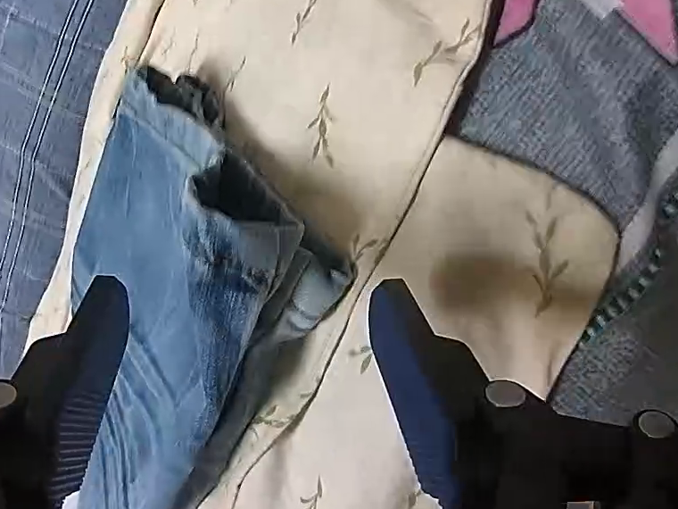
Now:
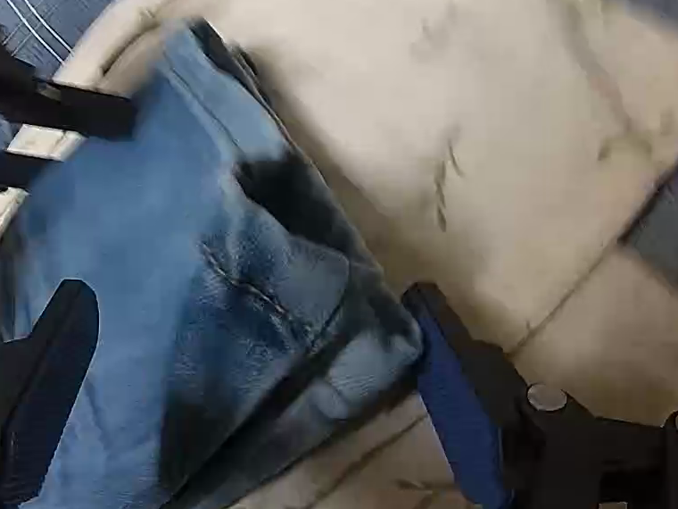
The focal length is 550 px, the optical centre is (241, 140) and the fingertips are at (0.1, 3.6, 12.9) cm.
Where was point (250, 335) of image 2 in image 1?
[232, 289]
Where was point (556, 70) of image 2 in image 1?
[381, 16]
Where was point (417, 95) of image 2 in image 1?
[297, 70]
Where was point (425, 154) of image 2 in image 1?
[309, 114]
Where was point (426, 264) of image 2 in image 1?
[326, 196]
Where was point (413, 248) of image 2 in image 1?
[316, 188]
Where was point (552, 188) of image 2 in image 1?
[394, 111]
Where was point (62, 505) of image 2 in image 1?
[159, 454]
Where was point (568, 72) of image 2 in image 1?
[390, 14]
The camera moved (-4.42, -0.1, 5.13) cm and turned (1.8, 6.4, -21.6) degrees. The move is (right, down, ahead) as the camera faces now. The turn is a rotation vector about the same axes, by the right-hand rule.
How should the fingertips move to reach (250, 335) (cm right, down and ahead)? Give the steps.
In image 1: (232, 289)
Lens distortion: small
With the camera's turn undone = (232, 289) rotated by (-1.8, -6.4, 21.6) degrees = (112, 284)
Parallax in x = 112 − 250 = -138 px
Pixels from centre = 112 − 241 = -129 px
Depth = (focal length × move right − pixels from centre × move ahead) ÷ parallax = (550 × (-4.42) − (-129) × 5.13) ÷ (-138) = (-2431 − (-661.77)) ÷ (-138) = -1769.23 ÷ (-138) = 12.8 cm
Right of the camera ≈ 0.2 cm
Down from the camera ≈ 4.8 cm
Offset = (right, down, depth) − fingertips = (0.2, 4.8, 12.8) − (0.1, 3.6, 12.9) = (0.1, 1.2, -0.1) cm
Between the fingers? maybe
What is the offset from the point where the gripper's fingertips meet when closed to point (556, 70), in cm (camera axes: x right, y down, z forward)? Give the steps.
In image 1: (381, 16)
Lens distortion: too large to triangulate
Depth ≈ 12.2 cm
Right of the camera ≈ 8.0 cm
Down from the camera ≈ -1.8 cm
Offset = (right, down, depth) − fingertips = (8.0, -1.8, 12.2) − (0.1, 3.6, 12.9) = (7.9, -5.4, -0.7) cm
Between the fingers? no
